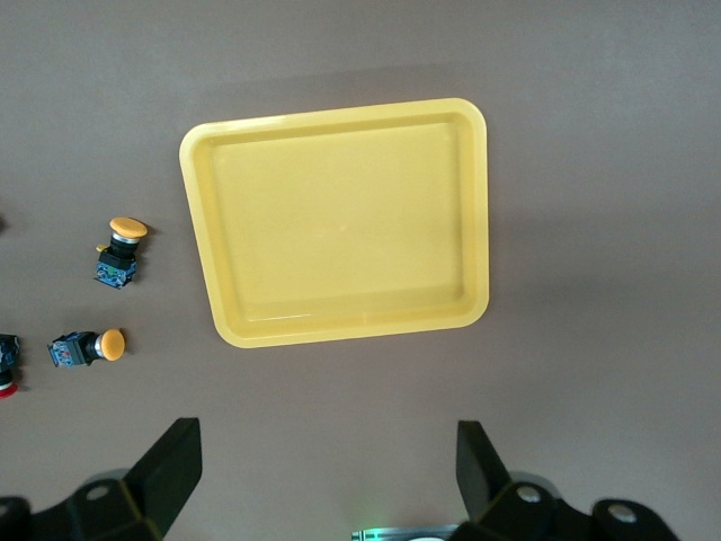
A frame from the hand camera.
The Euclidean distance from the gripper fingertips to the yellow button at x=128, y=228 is 43.3 cm.
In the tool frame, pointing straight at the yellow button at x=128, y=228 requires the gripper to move up.
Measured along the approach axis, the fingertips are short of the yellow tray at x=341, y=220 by 36.8 cm.
